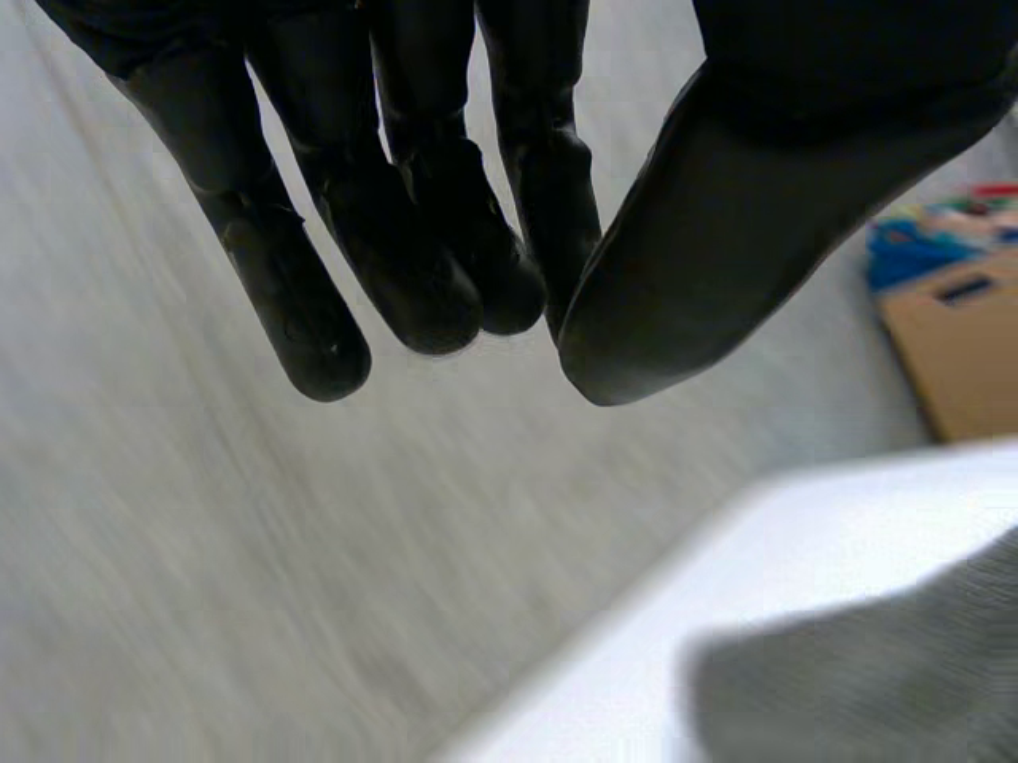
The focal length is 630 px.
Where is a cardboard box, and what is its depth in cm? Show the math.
Position in the image: (963, 340)
Opposite edges: (947, 267), (967, 439)
Size in the image = sqrt((967 - 947)^2 + (439 - 267)^2) = 173 px
Physical size: about 31.6 cm
Depth = focal length * physical size / size in the image = 630 * 31.6 / 173 = 115.1 cm
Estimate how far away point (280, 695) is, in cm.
52.8
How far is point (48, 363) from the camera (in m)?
0.504
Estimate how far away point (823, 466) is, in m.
1.034
